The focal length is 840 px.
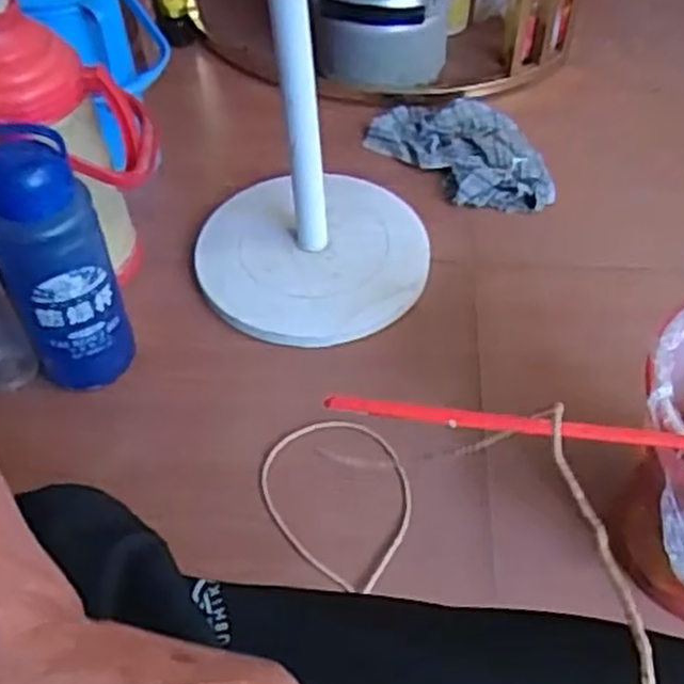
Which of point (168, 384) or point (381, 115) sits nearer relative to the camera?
point (168, 384)

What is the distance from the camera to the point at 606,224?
1.175m

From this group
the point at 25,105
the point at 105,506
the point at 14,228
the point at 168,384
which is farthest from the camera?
the point at 168,384

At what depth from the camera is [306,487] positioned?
0.903 meters

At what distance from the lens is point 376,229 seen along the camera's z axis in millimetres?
1125

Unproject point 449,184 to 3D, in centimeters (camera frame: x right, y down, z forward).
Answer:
(15.8, -22.9, 121.3)

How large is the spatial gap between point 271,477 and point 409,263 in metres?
0.342

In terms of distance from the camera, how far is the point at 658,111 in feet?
4.400

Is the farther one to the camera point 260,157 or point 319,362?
point 260,157

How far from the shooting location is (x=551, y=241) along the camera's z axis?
1143 mm

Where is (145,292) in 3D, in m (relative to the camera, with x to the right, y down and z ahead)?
(-0.253, -0.064, 1.130)

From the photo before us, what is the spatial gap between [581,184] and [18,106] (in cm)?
78.0

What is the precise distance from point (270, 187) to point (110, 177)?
0.914 feet

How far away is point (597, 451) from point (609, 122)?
2.415 feet

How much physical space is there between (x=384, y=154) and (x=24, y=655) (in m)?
1.101

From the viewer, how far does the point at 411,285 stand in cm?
106.5

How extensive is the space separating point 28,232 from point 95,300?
10.9cm

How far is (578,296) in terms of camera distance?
1.067 meters

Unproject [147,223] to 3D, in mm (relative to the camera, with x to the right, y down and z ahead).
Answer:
(-262, -162, 1186)

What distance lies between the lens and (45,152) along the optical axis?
808mm

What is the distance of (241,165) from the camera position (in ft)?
4.315

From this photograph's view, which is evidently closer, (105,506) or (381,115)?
(105,506)

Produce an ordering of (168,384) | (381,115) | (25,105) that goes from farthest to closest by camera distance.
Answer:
(381,115)
(168,384)
(25,105)
